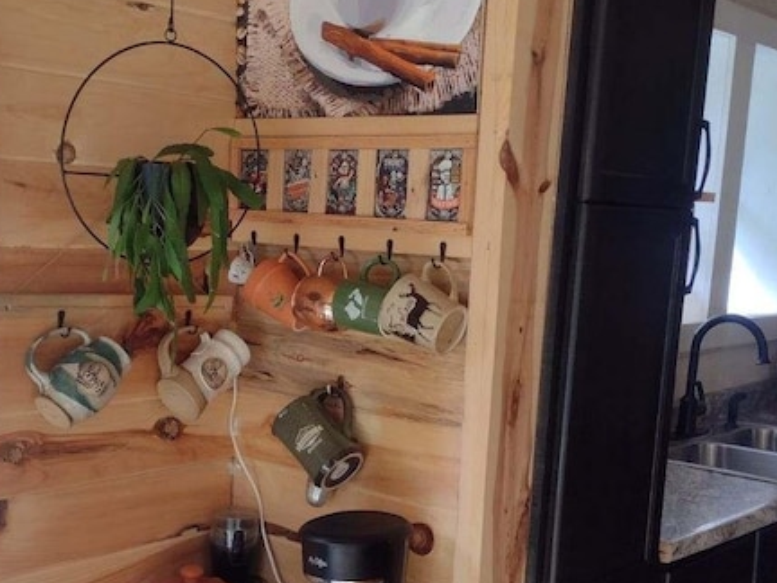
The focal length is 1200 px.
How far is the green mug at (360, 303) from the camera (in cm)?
192.3
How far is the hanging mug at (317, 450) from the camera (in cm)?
203.5
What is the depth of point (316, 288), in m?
1.993
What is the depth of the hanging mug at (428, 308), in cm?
186.2
